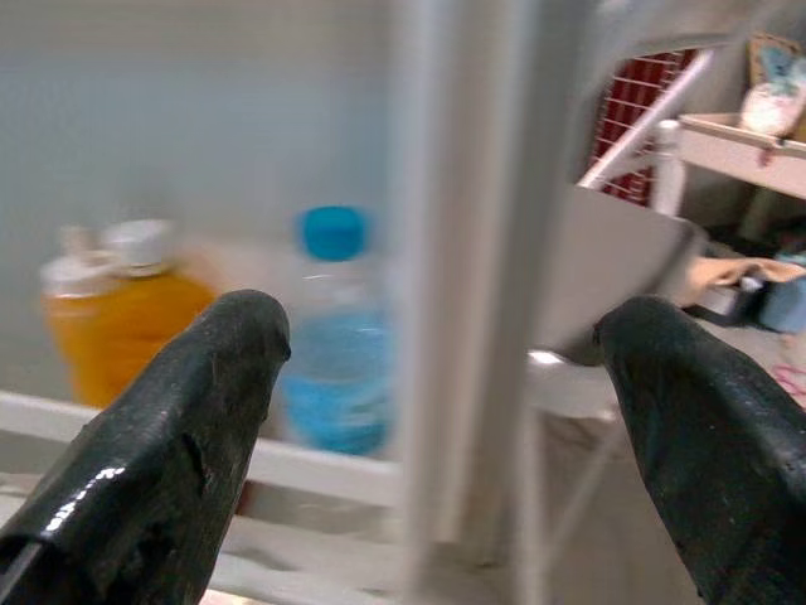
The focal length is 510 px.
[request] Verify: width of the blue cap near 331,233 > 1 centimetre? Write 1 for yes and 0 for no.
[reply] 1
